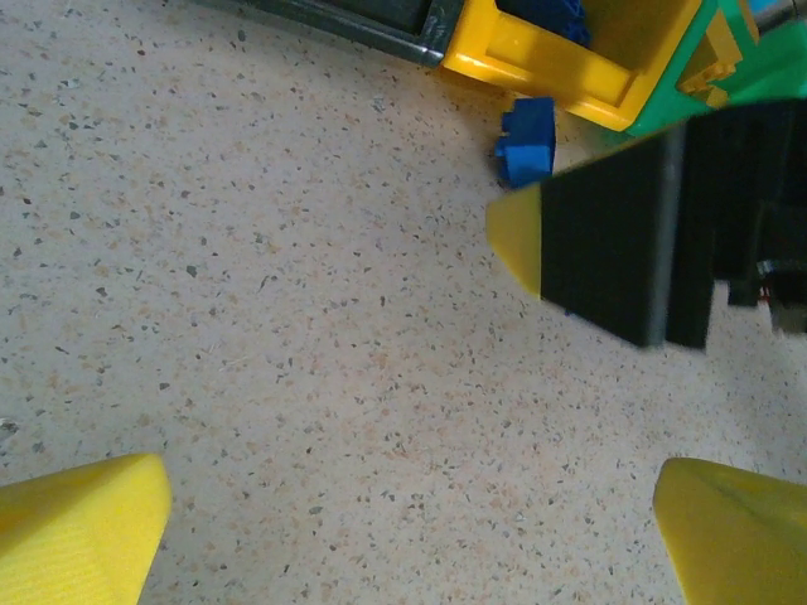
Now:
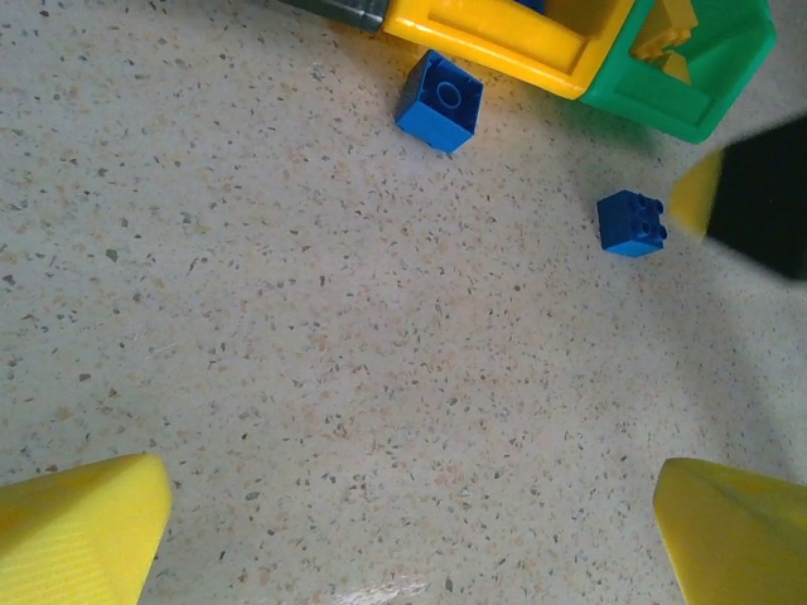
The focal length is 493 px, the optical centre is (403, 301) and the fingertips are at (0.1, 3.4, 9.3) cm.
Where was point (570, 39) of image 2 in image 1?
[617, 73]
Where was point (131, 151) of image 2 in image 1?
[211, 176]
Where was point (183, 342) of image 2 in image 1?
[253, 355]
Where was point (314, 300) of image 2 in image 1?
[375, 319]
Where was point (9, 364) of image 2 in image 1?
[98, 371]
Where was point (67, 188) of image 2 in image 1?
[154, 208]
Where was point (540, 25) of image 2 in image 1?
[588, 60]
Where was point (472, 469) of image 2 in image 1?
[526, 494]
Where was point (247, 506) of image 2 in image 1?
[311, 520]
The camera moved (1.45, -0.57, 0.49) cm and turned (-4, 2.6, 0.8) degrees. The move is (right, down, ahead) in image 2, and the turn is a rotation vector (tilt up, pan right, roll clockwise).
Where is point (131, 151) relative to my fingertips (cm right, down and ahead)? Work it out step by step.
Match in image 1: (211, 176)
Lens distortion: small
Without the rotation = (211, 176) rotated by (4, -2.6, -0.8) degrees = (178, 139)
Parallax in x = 178 - 131 = 47 px
Pixels from centre = 178 - 403 = -225 px
Depth = (focal length * move right - pixels from centre * move ahead) / parallax = (493 * 1.45 - (-225) * 0.49) / 47 = (714.85 - (-110.25)) / 47 = 825.1 / 47 = 17.6 cm
Right of the camera = (x - centre x) * depth / focal length = (131 - 403) * 17.6 / 493 = -9.7 cm
Down from the camera = (y - centre y) * depth / focal length = (151 - 301) * 17.6 / 493 = -5.4 cm
Offset = (right, down, depth) - fingertips = (-9.7, -5.4, 17.6) - (0.1, 3.4, 9.3) = (-9.8, -8.8, 8.3) cm
Between the fingers? no
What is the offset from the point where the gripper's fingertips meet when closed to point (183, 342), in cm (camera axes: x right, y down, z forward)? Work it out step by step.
Match in image 1: (253, 355)
Lens distortion: small
Without the rotation = (253, 355) rotated by (4, -2.6, -0.8) degrees = (230, 323)
Parallax in x = 230 - 183 = 47 px
Pixels from centre = 230 - 403 = -173 px
Depth = (focal length * move right - pixels from centre * move ahead) / parallax = (493 * 1.45 - (-173) * 0.49) / 47 = (714.85 - (-84.77)) / 47 = 799.62 / 47 = 17.0 cm
Right of the camera = (x - centre x) * depth / focal length = (183 - 403) * 17.0 / 493 = -7.6 cm
Down from the camera = (y - centre y) * depth / focal length = (342 - 301) * 17.0 / 493 = 1.4 cm
Offset = (right, down, depth) - fingertips = (-7.6, 1.4, 17.0) - (0.1, 3.4, 9.3) = (-7.7, -2.0, 7.7) cm
Between the fingers? no
